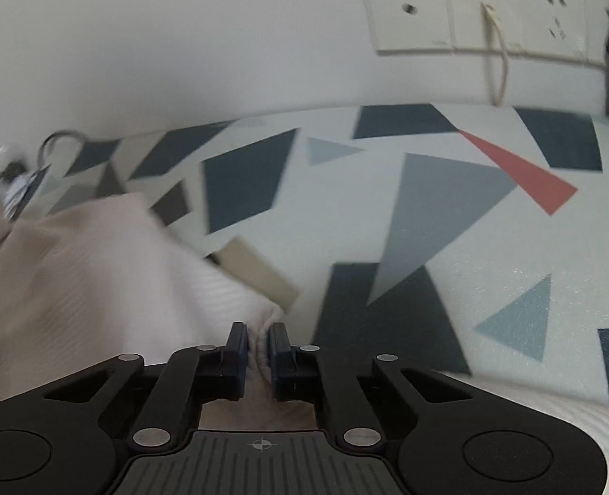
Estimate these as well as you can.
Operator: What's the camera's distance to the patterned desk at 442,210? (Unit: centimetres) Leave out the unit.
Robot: 24.8
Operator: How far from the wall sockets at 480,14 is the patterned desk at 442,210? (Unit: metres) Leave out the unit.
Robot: 0.231
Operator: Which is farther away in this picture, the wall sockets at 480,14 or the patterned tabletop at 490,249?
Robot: wall sockets
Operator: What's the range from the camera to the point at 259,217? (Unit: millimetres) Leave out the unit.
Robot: 275
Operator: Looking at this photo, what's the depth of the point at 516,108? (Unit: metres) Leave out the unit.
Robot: 0.332
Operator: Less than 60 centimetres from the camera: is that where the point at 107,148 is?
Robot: yes
